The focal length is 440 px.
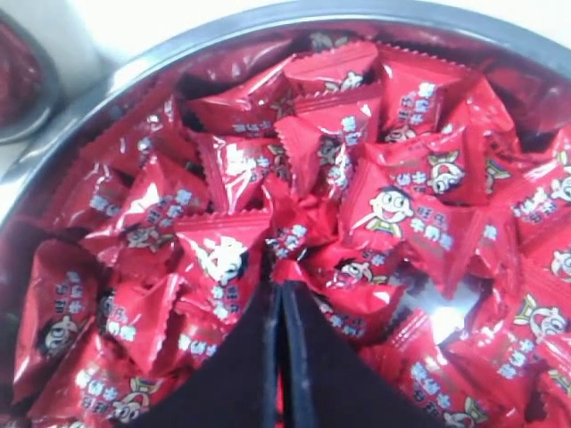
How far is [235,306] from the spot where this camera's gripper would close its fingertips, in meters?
0.019

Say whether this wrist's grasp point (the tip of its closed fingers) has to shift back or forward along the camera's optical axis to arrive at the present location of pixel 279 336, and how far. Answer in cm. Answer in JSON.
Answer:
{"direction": "back", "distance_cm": 2.6}

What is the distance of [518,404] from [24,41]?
0.178 metres

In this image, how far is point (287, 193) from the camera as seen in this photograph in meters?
0.145

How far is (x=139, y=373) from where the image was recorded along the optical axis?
0.458ft

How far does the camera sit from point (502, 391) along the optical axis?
0.440ft

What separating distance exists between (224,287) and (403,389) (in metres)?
0.062

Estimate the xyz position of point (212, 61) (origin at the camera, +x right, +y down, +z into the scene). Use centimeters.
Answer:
(-2.3, -4.3, 14.4)

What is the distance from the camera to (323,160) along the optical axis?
0.134m

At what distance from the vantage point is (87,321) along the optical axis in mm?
141

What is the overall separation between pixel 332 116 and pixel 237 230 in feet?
0.154

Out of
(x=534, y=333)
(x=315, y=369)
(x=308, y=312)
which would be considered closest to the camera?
(x=315, y=369)

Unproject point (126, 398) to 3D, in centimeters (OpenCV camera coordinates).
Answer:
(-4.9, 6.3, 13.7)

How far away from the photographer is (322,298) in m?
0.138

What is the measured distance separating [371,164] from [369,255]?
2.9 centimetres

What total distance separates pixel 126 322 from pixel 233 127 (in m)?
0.072

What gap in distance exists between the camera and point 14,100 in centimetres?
13.0

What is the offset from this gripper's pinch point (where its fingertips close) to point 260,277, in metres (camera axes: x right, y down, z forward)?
(-0.007, -0.006, 0.019)

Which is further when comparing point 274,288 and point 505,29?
point 505,29

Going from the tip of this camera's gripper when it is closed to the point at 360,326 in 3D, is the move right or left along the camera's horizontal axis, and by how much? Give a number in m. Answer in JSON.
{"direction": "right", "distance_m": 0.025}

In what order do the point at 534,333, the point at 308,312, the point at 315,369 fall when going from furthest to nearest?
the point at 534,333
the point at 308,312
the point at 315,369

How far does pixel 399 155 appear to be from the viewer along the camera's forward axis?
0.141 metres

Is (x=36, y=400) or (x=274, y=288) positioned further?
(x=36, y=400)

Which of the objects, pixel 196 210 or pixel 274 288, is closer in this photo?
pixel 274 288

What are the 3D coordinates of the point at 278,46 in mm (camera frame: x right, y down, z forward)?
(-2, -49, 146)

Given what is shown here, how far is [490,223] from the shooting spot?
0.140 metres

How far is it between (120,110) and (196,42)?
0.032 meters
